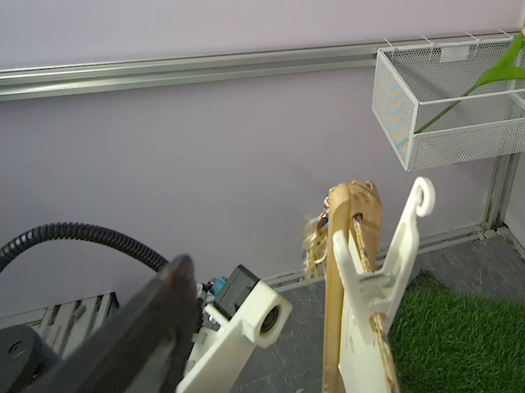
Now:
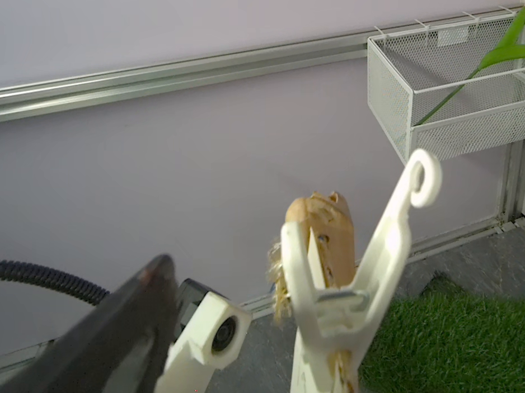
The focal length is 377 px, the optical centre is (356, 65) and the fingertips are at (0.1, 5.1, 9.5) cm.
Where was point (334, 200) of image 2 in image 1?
[369, 186]
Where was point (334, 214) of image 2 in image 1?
[369, 197]
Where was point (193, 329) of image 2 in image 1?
[246, 311]
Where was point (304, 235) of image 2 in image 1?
[346, 216]
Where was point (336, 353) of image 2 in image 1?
[375, 314]
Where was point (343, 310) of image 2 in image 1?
[377, 287]
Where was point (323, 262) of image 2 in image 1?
[358, 243]
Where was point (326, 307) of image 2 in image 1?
[365, 285]
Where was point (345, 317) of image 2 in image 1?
[379, 292]
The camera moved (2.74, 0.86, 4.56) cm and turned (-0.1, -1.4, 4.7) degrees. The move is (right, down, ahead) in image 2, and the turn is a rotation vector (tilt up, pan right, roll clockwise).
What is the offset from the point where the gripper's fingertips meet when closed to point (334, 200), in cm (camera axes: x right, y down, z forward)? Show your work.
In image 1: (369, 186)
Lens distortion: small
Without the rotation = (369, 186) rotated by (0.1, 1.4, -4.7) degrees = (388, 184)
Parallax in x = 388 − 334 = 54 px
Pixels from centre = 388 − 356 = 32 px
Depth = (focal length × move right − pixels from centre × move ahead) / parallax = (377 × 2.74 − 32 × 4.56) / 54 = (1032.98 − 145.92) / 54 = 887.06 / 54 = 16.4 cm
Right of the camera ≈ -1.0 cm
Down from the camera ≈ 5.5 cm
From the fingertips = (right, down, depth) − fingertips = (-1.0, 5.5, 16.4) − (0.1, 5.1, 9.5) = (-1.1, 0.4, 6.9) cm
Is that point where the fingertips would close? no
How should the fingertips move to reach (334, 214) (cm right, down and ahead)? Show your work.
In image 1: (369, 197)
Lens distortion: small
Without the rotation = (369, 197) rotated by (0.1, 1.4, -4.7) degrees = (389, 195)
Parallax in x = 389 − 334 = 55 px
Pixels from centre = 389 − 356 = 33 px
Depth = (focal length × move right − pixels from centre × move ahead) / parallax = (377 × 2.74 − 33 × 4.56) / 55 = (1032.98 − 150.48) / 55 = 882.5 / 55 = 16.0 cm
Right of the camera ≈ -0.9 cm
Down from the camera ≈ 5.9 cm
From the fingertips = (right, down, depth) − fingertips = (-0.9, 5.9, 16.0) − (0.1, 5.1, 9.5) = (-1.0, 0.8, 6.5) cm
Is that point where the fingertips would close? no
